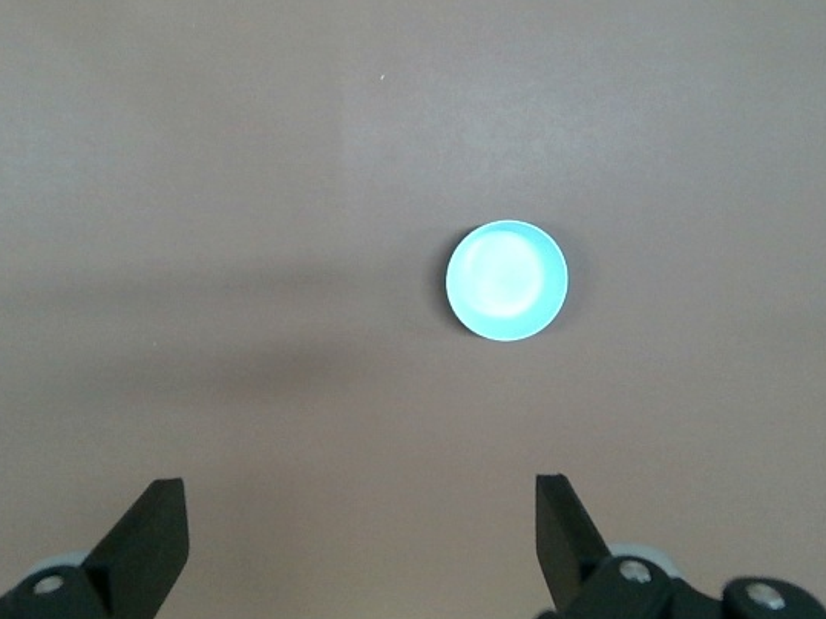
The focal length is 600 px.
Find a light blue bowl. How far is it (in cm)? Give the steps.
Location: (508, 268)
Edge pixels: (446, 281), (567, 281)
Apparent span = 567 − 446 = 121 px
True span ≈ 12.3 cm
Distance = focal length × true span / apparent span = 600 × 12.3 / 121 = 61.0 cm
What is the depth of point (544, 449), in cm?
65.6
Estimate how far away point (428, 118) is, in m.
0.61
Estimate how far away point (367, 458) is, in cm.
66.0
